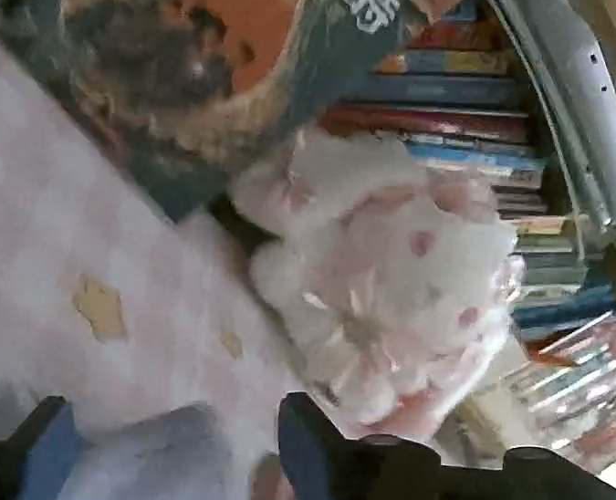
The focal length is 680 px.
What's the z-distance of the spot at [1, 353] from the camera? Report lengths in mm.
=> 252
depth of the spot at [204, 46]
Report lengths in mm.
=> 372
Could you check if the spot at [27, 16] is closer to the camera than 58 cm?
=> Yes.
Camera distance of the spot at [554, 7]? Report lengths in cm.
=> 42.2
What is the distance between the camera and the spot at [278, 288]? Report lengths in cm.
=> 45.2
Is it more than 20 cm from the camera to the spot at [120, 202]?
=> Yes.
